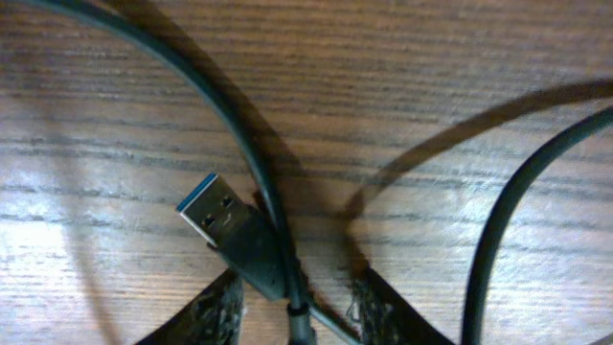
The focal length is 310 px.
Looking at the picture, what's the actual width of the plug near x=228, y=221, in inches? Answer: 0.5 inches
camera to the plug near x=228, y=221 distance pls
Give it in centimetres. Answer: About 7.9 centimetres from the camera.
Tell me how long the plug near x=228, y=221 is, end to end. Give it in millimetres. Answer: close to 36 millimetres
